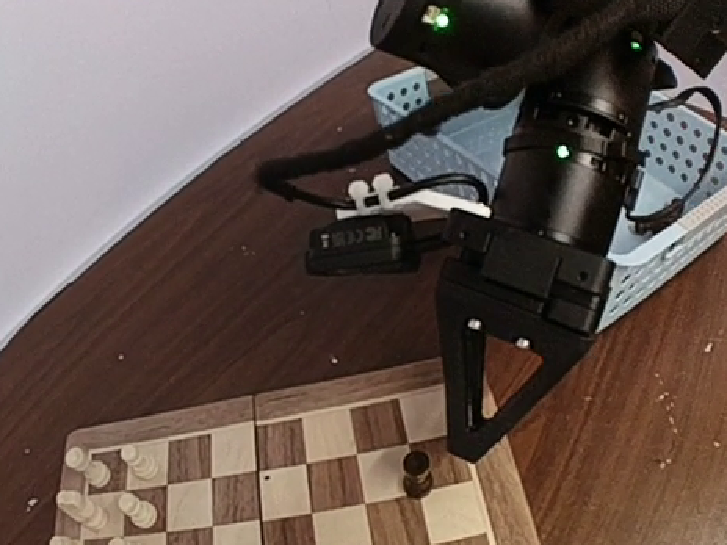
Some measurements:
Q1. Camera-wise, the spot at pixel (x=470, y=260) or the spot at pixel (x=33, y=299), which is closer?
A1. The spot at pixel (x=470, y=260) is closer.

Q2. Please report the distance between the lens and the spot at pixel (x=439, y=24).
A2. The depth is 174mm.

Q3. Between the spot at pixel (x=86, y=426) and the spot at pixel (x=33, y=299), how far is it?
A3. ~202mm

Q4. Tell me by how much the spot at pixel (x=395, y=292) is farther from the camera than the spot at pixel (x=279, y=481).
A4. The gap is 121mm.

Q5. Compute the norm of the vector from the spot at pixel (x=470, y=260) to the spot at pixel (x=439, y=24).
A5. About 91mm, straight-line.

